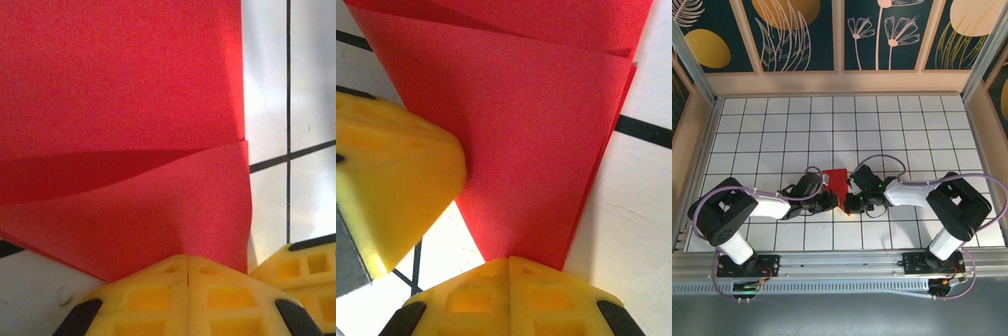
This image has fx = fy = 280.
The red paper sheet at pixel (x=97, y=105) lies to the gripper's left.
Seen from the hand camera, aiming at the red paper sheet at pixel (x=97, y=105) calls for a shift up.
